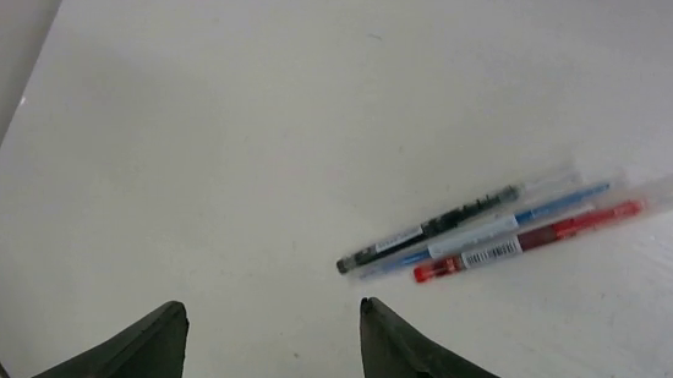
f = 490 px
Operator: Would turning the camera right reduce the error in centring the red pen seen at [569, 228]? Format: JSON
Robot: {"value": "yes"}
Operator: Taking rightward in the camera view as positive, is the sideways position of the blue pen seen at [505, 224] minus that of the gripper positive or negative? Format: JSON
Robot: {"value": "positive"}
